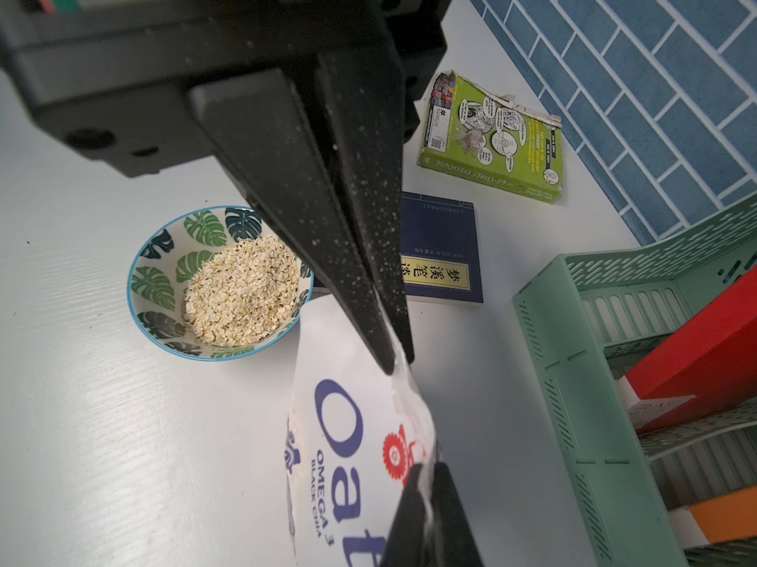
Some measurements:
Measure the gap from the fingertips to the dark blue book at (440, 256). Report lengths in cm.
28
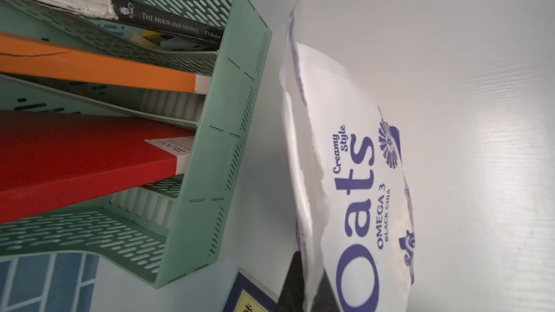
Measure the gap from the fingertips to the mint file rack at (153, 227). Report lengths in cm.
34
